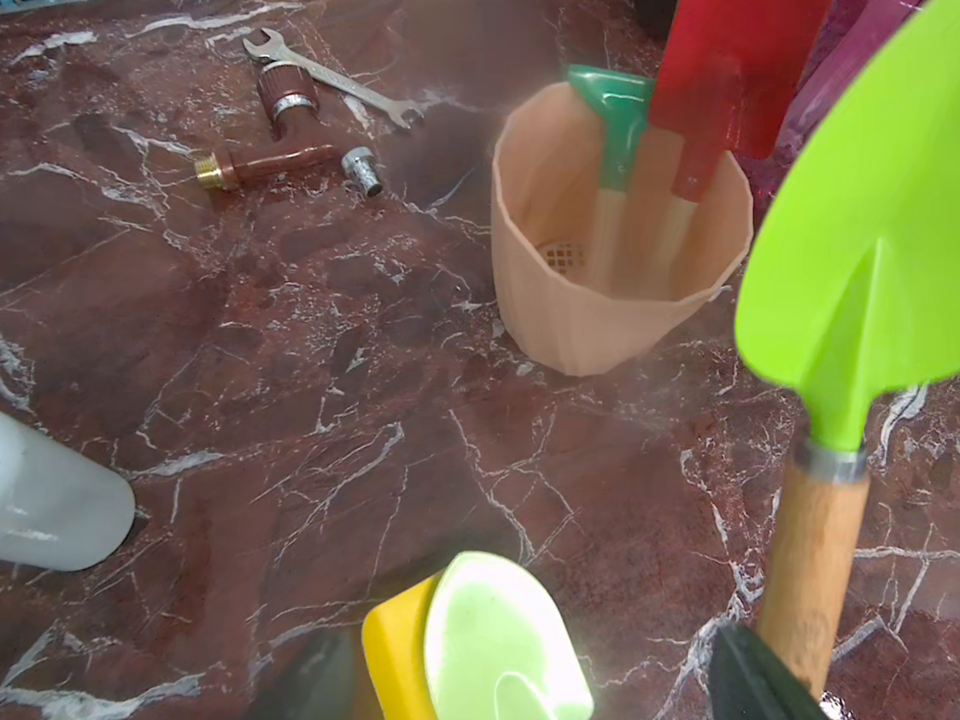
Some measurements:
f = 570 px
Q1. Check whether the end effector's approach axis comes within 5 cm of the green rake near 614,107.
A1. No

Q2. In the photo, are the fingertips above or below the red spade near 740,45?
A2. Below

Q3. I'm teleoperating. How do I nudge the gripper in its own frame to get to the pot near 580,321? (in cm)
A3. Right by 2.6 cm, down by 4.0 cm, forward by 19.4 cm

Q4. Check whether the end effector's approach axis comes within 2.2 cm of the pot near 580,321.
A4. No

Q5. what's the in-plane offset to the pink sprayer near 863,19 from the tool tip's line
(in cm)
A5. Right by 20.7 cm, up by 8.6 cm

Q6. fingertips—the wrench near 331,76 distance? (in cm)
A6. 44.6 cm

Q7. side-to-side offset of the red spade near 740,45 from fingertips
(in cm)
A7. Right by 10.3 cm

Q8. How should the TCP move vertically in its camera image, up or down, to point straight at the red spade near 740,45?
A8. Up

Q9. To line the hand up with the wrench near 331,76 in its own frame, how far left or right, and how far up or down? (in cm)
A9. Left by 15.2 cm, up by 4.8 cm

